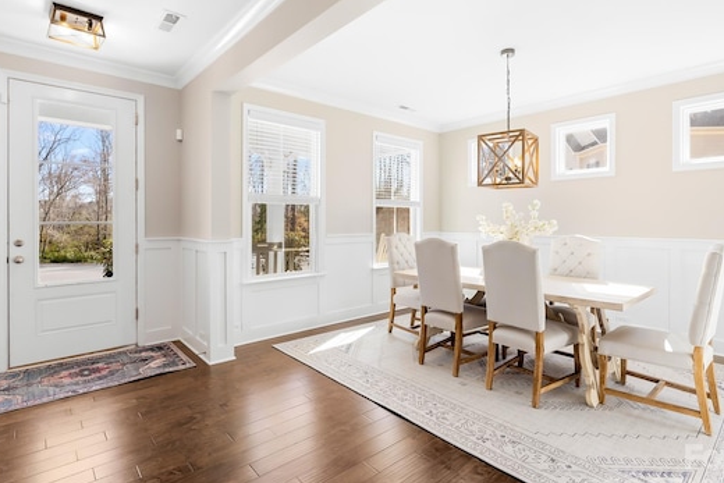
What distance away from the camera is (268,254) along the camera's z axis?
14.6 ft

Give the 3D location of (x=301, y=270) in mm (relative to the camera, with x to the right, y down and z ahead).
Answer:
(-673, 324, 4723)

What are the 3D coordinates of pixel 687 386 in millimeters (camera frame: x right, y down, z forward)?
(2225, 987, 2739)

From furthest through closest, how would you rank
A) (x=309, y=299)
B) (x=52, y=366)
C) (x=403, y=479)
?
(x=309, y=299) → (x=52, y=366) → (x=403, y=479)

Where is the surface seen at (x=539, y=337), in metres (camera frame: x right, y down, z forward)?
(1.18, 0.63, 2.70)

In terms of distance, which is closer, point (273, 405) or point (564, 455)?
point (564, 455)

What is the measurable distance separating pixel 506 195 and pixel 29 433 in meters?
5.01

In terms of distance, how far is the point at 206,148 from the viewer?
11.9 feet

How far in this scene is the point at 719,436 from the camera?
2266 millimetres

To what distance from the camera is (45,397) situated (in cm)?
298

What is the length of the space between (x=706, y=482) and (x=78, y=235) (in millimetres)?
4651

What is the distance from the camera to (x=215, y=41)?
10.7 feet

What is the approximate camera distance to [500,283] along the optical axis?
283 centimetres

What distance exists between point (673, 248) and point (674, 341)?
6.18ft

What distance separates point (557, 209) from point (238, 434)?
4.10 metres

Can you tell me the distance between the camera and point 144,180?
3.99 meters

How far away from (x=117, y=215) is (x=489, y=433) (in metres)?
3.60

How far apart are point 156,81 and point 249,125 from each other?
93 centimetres

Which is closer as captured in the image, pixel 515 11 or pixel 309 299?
pixel 515 11

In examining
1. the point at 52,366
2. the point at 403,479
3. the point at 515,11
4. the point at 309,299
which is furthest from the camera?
the point at 309,299

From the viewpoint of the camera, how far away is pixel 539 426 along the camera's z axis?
2.45 m

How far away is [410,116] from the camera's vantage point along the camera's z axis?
5.55 metres

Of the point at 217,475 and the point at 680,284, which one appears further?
the point at 680,284
